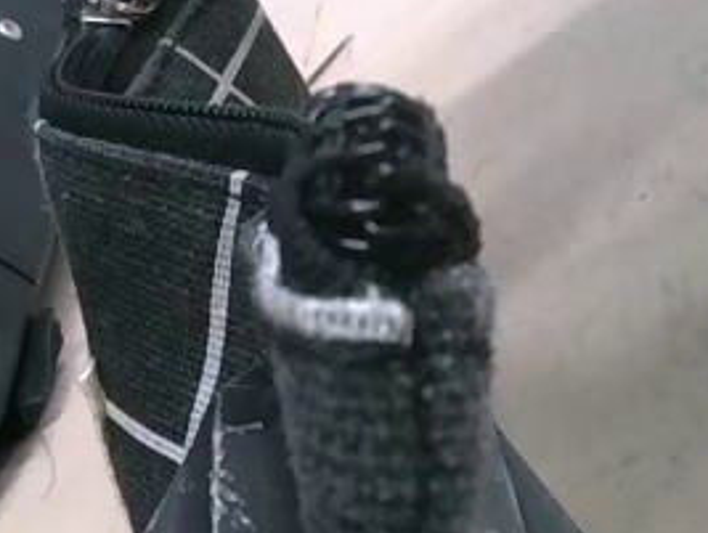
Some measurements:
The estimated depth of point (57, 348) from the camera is 42.2 cm.
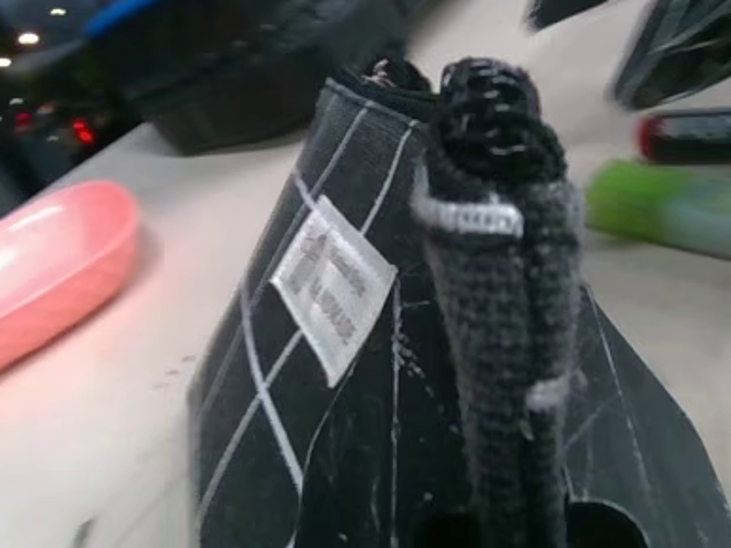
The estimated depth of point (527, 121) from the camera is 5.9 cm.
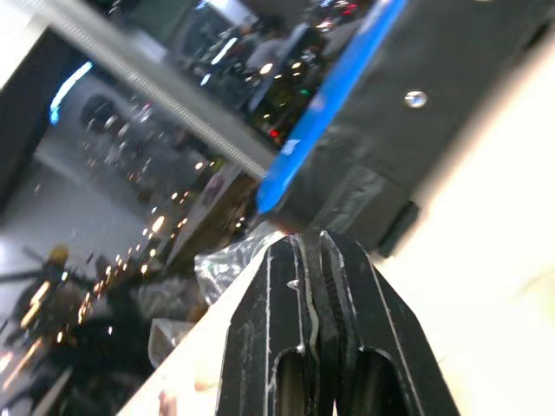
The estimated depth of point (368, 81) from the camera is 26.2 cm.
